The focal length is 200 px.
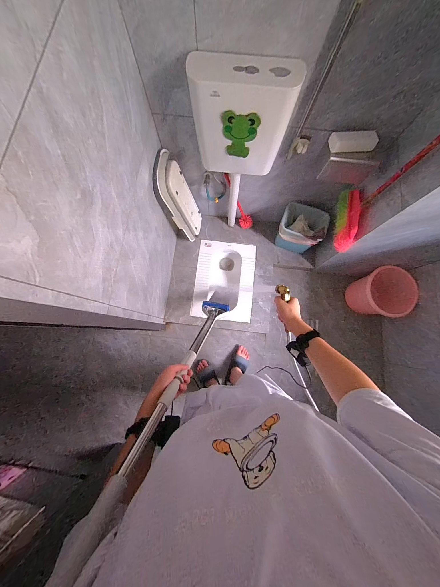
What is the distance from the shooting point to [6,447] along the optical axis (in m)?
1.06

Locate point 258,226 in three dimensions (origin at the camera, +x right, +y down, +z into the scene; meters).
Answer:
(0.272, -0.476, 1.447)

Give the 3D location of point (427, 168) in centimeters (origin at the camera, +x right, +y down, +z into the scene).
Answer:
(68.2, -41.0, 66.6)

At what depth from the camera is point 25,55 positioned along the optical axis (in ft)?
1.11

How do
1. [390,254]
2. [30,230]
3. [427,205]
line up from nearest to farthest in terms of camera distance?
[30,230]
[427,205]
[390,254]

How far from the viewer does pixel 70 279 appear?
1.634 ft

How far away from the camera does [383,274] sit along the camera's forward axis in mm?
1215

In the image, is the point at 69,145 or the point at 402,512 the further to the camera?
the point at 69,145

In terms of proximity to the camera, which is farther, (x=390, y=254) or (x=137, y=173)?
(x=390, y=254)

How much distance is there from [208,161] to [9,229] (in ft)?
2.58

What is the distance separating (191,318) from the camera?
137.6cm

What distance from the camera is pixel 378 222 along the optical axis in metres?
0.88

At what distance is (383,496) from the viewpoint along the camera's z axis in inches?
7.04

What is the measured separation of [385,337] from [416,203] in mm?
973

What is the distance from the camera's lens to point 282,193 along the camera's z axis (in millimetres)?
1226

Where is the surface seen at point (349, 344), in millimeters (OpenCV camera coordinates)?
(966, 378, 1513)

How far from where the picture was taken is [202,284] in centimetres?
143.0

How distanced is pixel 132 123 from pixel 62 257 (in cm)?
55.3

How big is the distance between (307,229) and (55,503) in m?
1.89

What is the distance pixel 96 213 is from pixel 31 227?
202 mm

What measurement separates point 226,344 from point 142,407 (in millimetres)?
984

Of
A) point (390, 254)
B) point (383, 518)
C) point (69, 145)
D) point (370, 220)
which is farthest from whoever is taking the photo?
point (390, 254)

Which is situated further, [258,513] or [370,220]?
[370,220]
